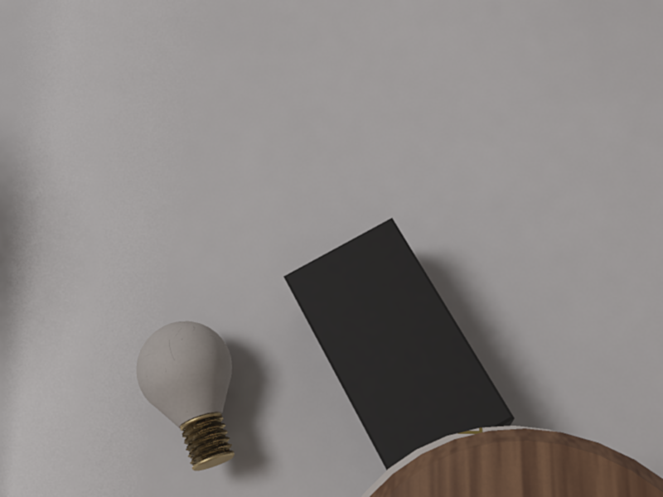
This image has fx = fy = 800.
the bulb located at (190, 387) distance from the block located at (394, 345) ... 0.055 m
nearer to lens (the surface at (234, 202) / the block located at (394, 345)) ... the block located at (394, 345)
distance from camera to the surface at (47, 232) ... 0.256 m
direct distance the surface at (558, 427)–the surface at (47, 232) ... 0.166 m
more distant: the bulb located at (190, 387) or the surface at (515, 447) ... the bulb located at (190, 387)
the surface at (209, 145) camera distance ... 0.259 m
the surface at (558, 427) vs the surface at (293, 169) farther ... the surface at (293, 169)
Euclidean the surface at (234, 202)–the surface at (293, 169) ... 0.021 m
